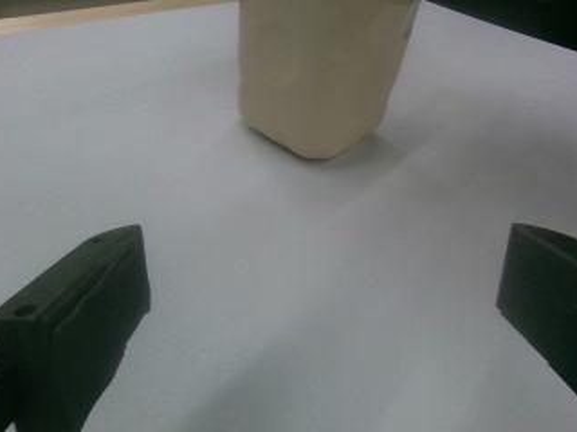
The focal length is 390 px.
Query: is the camera less than 4 inches away from the cup at <321, 72>
Result: no
Query: From the camera's point of view, which is nearer: the spot at pixel <543, 236> or the spot at pixel <233, 171>?
Result: the spot at pixel <543, 236>
Query: What's the depth to the spot at pixel <316, 188>?
Result: 9.0 inches
Query: Estimate depth: the spot at pixel <166, 159>.
Result: 9.1 inches
